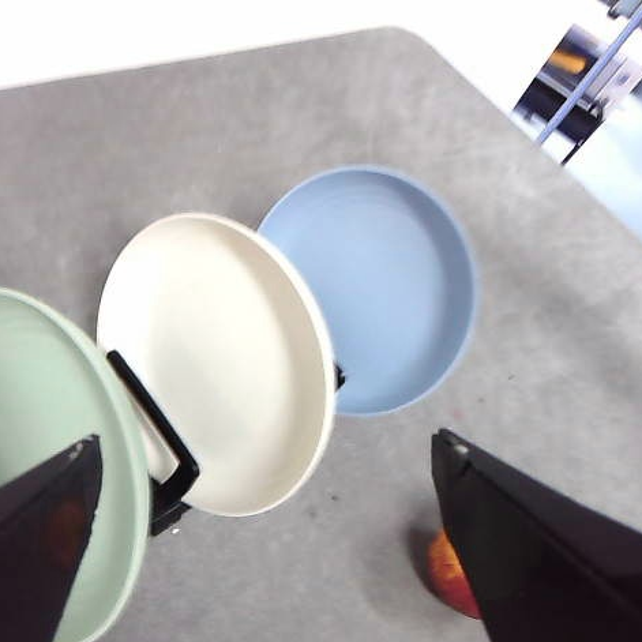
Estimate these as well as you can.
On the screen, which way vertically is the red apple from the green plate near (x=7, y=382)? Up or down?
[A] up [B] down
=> B
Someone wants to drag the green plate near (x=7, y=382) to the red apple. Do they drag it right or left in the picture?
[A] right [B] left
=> A
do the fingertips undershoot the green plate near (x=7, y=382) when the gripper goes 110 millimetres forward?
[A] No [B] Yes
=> B
